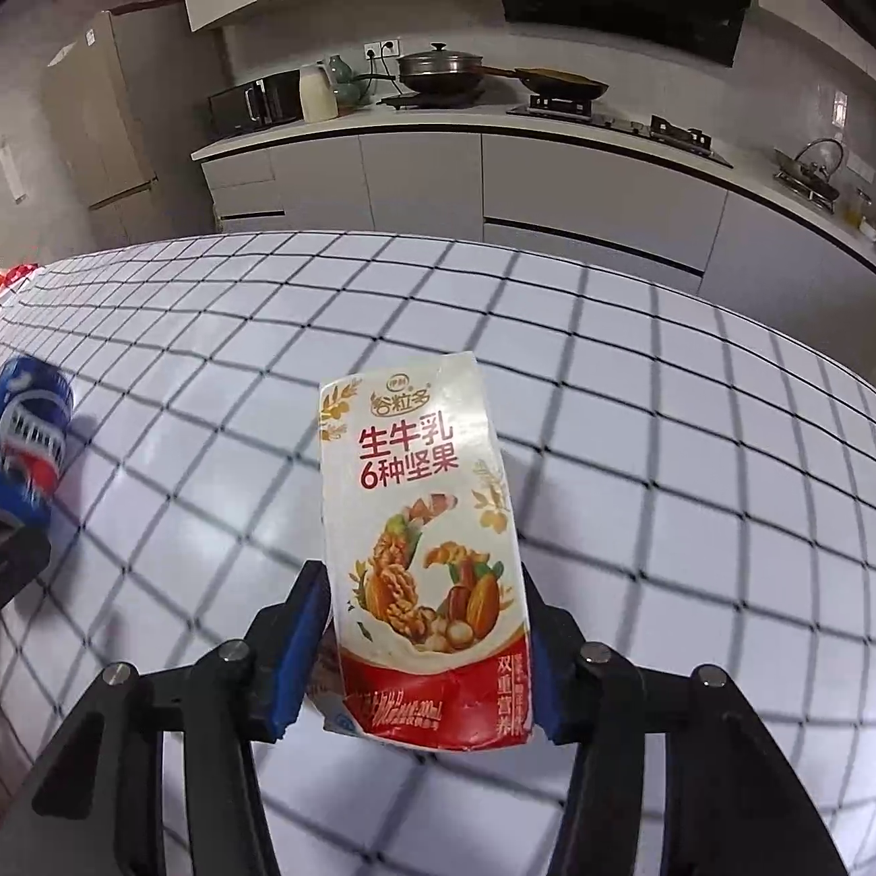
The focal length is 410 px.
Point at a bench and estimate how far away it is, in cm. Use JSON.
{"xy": [678, 439], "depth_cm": 14.8}
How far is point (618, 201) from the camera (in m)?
0.93
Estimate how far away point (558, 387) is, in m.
0.17
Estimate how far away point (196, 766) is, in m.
0.04
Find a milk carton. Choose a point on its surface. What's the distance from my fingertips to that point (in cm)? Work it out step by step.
Where the fingertips would meet: pixel (415, 579), depth ≈ 12.9 cm
Milk carton: pixel (425, 540), depth ≈ 9.7 cm
Ahead = object depth − fingertip depth = 9.7 − 12.9 = -3.2 cm
Right of the fingertips ≈ 0.2 cm
Down from the fingertips ≈ -1.9 cm
Total distance = √(ahead² + right² + down²) = √((-3.2)² + 0.2² + (-1.9)²) = 3.7 cm
